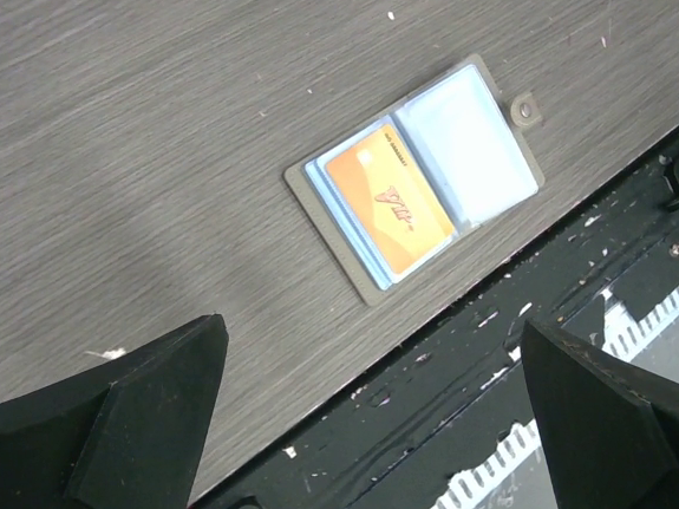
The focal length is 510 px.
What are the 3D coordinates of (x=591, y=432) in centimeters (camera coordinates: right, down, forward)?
(5.0, 3.5, 9.6)

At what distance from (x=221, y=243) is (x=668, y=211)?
367 millimetres

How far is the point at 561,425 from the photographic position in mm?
111

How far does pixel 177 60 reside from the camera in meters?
0.308

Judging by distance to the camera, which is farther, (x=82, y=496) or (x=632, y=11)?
(x=632, y=11)

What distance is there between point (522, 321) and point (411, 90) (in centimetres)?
18.7

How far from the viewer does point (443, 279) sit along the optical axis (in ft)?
1.168

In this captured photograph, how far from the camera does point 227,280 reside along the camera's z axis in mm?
315

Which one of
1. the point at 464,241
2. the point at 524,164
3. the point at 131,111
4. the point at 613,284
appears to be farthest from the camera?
the point at 613,284

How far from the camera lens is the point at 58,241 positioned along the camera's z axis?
0.953 ft

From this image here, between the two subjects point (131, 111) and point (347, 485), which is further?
point (347, 485)

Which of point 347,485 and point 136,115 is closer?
point 136,115

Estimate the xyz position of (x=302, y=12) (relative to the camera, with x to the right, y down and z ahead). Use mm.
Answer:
(-23, -154, 329)

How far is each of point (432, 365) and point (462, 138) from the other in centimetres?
15.6

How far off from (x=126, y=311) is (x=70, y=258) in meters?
0.041

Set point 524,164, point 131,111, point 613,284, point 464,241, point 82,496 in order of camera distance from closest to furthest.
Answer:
1. point 82,496
2. point 131,111
3. point 524,164
4. point 464,241
5. point 613,284

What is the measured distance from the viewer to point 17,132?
0.938 feet

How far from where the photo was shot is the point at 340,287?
1.098 feet

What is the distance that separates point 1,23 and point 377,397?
304mm

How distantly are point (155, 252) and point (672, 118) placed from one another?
42.6 cm

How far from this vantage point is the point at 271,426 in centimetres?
32.2

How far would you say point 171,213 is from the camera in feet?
1.006

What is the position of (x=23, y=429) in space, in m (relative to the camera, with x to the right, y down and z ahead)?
(-0.041, 0.023, 0.069)
